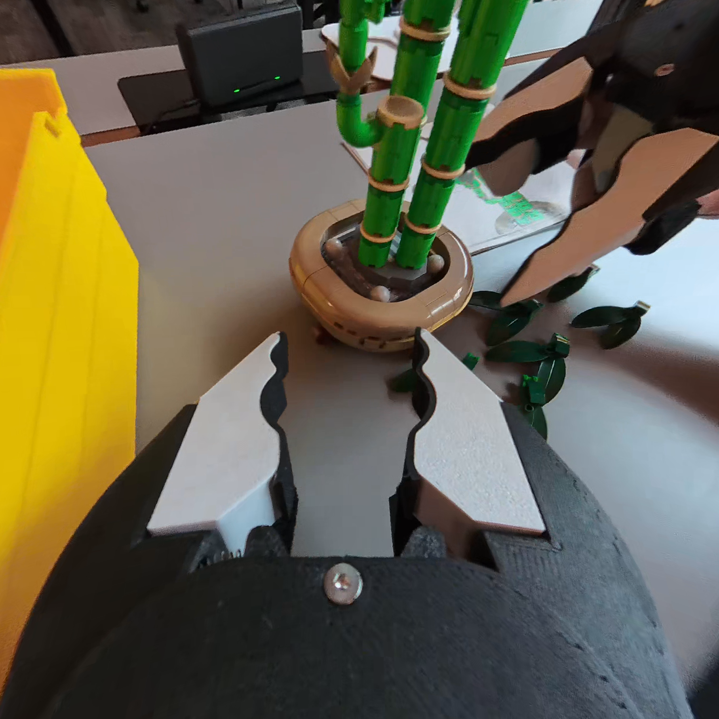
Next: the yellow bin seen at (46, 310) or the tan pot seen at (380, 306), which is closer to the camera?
the yellow bin
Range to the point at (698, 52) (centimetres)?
14.2 cm
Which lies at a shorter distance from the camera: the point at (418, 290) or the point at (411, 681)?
the point at (411, 681)
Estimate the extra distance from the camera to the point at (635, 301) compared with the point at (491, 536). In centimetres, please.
18.7 cm
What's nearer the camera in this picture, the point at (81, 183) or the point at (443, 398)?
the point at (443, 398)
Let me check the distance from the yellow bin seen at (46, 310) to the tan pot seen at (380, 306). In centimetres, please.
12.7 cm
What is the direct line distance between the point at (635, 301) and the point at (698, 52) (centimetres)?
15.2 cm
